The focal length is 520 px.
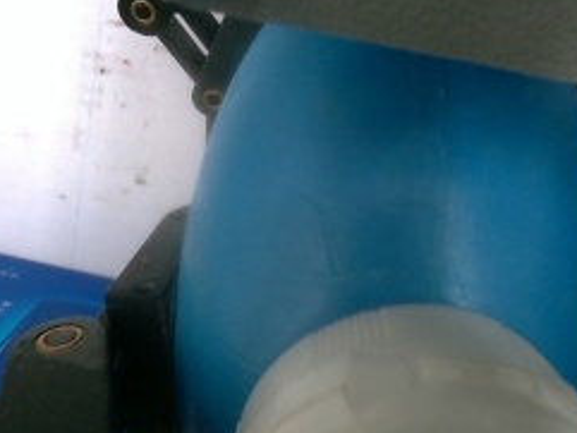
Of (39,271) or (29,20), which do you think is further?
(39,271)

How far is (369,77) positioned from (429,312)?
32 millimetres

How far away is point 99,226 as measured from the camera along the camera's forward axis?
0.378 m

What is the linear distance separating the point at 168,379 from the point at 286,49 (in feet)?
0.175

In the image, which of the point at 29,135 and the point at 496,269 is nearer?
the point at 496,269

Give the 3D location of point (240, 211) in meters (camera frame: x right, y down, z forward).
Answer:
(-0.007, -0.001, 0.073)

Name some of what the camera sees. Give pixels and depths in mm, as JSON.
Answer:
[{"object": "white cap", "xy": [422, 407], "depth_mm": 51}]

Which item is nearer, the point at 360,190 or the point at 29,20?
the point at 360,190

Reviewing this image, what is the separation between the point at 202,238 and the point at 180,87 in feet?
0.932

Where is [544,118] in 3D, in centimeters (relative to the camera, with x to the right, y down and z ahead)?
(3.6, -1.4, 7.1)

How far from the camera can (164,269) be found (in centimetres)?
8.7

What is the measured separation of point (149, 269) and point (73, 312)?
0.282 metres

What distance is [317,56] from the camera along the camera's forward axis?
72 mm

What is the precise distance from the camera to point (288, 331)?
0.068 m

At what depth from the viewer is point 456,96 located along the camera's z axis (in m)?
0.068

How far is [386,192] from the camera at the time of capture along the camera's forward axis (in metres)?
0.067

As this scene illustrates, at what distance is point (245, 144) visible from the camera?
75mm

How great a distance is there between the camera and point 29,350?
7.2 centimetres
